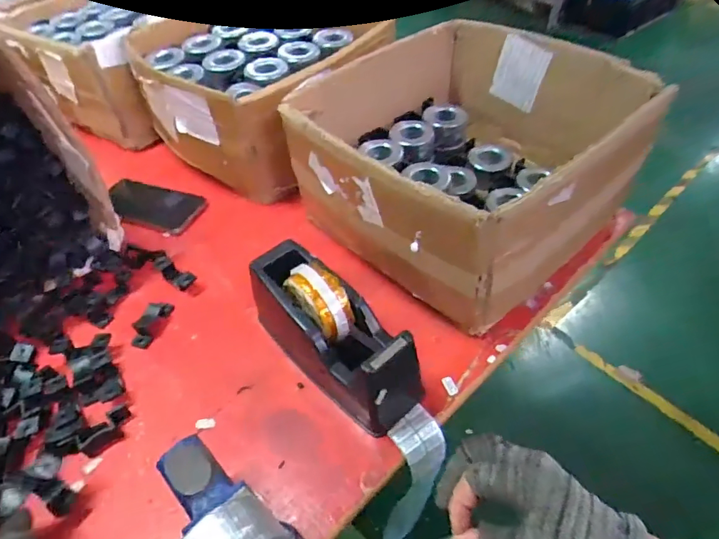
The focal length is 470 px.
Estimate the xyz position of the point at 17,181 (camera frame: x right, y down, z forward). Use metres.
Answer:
(-0.430, -0.111, 0.595)

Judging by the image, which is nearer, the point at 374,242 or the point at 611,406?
the point at 374,242

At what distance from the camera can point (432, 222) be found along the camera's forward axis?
42.8 centimetres

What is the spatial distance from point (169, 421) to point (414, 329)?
28.8cm

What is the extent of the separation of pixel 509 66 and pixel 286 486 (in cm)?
56.4

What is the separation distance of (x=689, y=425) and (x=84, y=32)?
1805 millimetres

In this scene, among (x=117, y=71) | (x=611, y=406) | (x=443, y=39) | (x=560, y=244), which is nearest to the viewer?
(x=560, y=244)

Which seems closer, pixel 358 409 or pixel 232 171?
pixel 358 409

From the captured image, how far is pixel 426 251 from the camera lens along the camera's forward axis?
0.47 metres

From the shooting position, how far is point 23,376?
50.0 centimetres

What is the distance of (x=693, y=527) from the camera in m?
1.21

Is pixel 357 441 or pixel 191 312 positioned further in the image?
pixel 191 312

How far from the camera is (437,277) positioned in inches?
19.10

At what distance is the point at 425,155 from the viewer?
650mm

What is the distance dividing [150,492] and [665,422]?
145.5 centimetres

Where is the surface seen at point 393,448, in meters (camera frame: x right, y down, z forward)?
(0.031, 0.164, 0.434)

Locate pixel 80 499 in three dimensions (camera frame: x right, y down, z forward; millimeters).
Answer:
(-248, 205, 421)

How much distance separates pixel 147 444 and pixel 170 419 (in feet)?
0.10

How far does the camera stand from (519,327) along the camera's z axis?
0.52 metres

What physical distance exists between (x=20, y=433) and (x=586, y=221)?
23.86 inches

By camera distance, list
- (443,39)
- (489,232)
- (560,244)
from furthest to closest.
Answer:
(443,39)
(560,244)
(489,232)

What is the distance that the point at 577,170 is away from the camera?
42.4 centimetres

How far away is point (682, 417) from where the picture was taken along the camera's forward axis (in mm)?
1395
